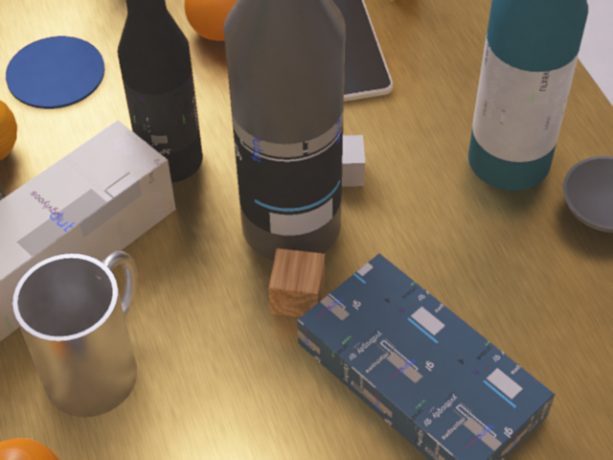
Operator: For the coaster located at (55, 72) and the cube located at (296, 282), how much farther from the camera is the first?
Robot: approximately 196 mm
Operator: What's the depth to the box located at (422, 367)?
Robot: approximately 889 mm
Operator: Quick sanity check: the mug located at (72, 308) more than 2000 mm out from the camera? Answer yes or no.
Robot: no
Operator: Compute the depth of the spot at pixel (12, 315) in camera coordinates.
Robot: approximately 942 mm
